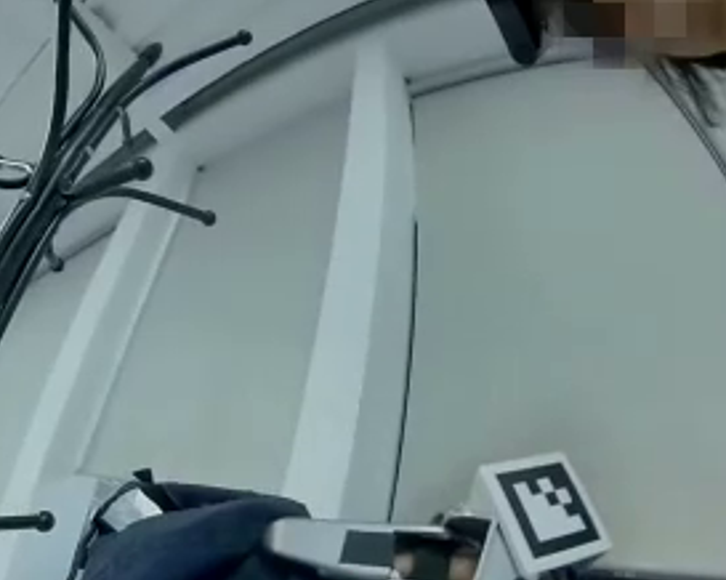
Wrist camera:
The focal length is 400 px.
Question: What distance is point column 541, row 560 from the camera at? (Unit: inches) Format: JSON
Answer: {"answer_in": 7.2}

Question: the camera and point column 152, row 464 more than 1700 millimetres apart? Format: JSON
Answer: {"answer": false}

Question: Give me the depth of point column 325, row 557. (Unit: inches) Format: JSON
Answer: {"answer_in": 7.3}

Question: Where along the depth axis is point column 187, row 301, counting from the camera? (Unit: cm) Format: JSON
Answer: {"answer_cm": 118.3}

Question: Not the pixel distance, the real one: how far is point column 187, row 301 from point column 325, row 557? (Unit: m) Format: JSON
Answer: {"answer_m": 1.128}

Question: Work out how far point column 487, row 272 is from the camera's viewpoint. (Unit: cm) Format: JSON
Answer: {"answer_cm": 94.2}

